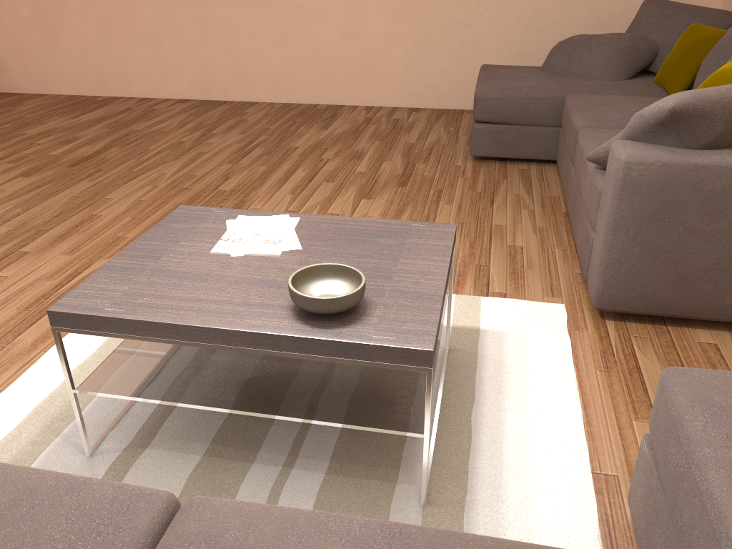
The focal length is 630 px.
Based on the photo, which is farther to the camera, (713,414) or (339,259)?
(339,259)

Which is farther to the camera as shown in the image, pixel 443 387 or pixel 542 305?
pixel 542 305

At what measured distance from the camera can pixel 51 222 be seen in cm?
388

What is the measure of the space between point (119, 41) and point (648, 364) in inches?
257

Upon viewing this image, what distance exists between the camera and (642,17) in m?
5.04

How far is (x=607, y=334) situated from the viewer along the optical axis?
2.72 m

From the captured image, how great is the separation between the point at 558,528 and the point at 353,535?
0.93 meters

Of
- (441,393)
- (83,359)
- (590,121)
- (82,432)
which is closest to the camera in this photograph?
(82,432)

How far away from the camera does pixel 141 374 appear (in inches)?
79.5

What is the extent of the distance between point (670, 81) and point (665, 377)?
3.53 meters

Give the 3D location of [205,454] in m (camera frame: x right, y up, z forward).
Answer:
(-0.52, -0.59, 2.07)

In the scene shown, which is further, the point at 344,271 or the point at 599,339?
the point at 599,339

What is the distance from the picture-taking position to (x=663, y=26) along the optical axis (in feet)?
16.1

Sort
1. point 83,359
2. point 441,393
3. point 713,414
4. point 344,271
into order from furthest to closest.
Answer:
point 83,359, point 441,393, point 344,271, point 713,414

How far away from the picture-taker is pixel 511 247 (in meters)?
3.51

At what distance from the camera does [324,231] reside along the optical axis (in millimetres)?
2310

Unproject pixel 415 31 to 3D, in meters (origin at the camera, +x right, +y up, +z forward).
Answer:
(0.49, 2.42, 6.30)

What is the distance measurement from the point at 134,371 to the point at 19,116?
5.51 m

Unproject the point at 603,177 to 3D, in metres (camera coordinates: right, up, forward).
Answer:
(1.08, 0.44, 2.88)

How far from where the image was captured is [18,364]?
254 cm

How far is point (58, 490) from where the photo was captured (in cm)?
121

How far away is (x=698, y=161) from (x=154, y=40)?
608 cm

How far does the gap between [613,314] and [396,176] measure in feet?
7.10
